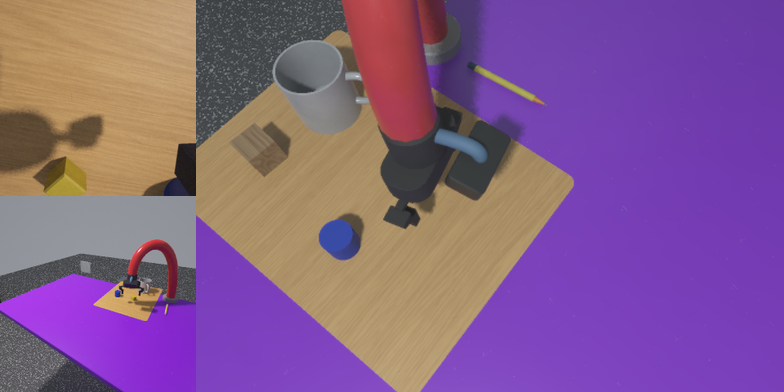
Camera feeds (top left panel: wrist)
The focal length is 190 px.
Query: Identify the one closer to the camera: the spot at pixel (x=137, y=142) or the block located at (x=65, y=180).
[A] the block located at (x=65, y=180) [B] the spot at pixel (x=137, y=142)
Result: [A]
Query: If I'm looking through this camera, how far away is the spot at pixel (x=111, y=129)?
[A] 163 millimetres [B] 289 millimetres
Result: [A]
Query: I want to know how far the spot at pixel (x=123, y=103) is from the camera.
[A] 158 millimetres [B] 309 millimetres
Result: [A]
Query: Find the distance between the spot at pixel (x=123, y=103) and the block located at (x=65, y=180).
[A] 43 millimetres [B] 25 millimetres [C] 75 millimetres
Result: [C]
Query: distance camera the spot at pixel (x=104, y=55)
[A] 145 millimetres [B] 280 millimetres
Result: [A]
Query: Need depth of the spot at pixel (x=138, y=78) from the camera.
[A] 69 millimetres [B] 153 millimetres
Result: [B]
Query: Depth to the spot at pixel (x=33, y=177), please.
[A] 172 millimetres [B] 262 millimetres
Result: [A]
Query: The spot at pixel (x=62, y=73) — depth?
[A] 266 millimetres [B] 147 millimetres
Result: [B]
